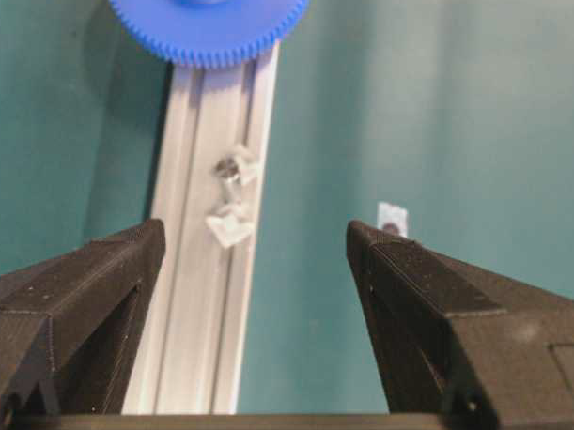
Q1. In this picture, how far from the camera is the surface at <262, 395>?
A1. ~0.313 m

Q2. In this picture, how far from the camera is the surface at <418, 3>?
A2. ~0.355 m

Q3. In this picture, how far from the camera is the surface at <573, 376>?
A3. ~0.085 m

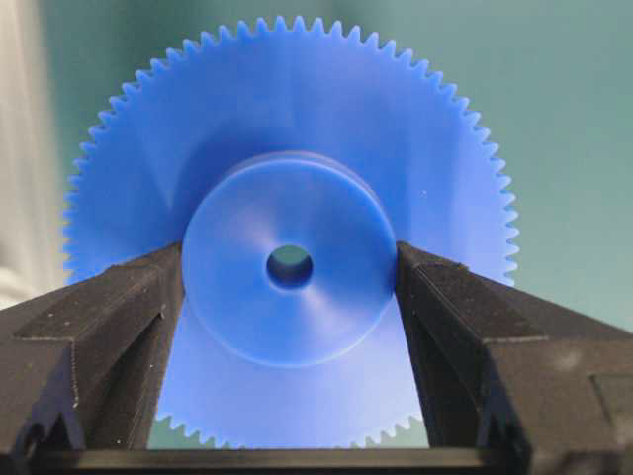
Q4. In this picture, how far from the camera is the surface at <153, 340>?
A4. ~0.138 m

Q5. In this picture, how far from the camera is the surface at <44, 338>?
A5. ~0.096 m

Q6. In this picture, how far from the camera is the surface at <576, 145>?
A6. ~0.203 m

